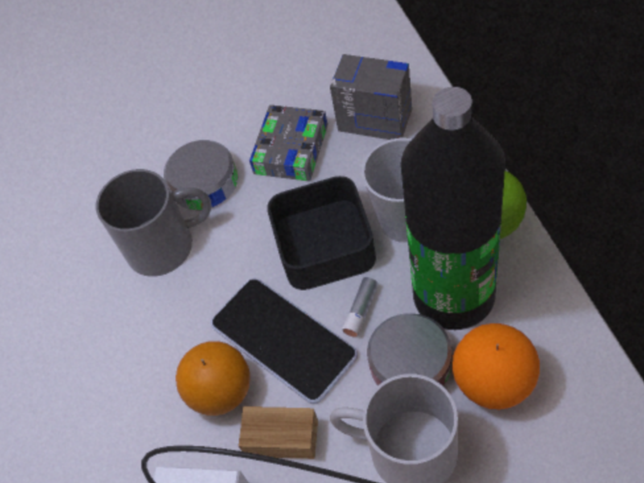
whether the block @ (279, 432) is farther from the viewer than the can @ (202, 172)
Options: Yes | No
No
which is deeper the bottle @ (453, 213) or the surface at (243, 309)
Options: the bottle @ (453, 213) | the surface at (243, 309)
the surface at (243, 309)
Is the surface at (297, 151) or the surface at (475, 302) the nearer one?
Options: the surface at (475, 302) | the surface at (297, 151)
the surface at (475, 302)
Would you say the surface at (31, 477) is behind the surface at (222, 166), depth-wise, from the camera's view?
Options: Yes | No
No
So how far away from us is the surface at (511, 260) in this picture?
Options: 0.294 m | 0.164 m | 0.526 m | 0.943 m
0.943 m
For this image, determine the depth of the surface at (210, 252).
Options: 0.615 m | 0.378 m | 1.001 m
1.001 m
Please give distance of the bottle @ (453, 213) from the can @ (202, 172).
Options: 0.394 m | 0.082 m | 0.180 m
0.394 m
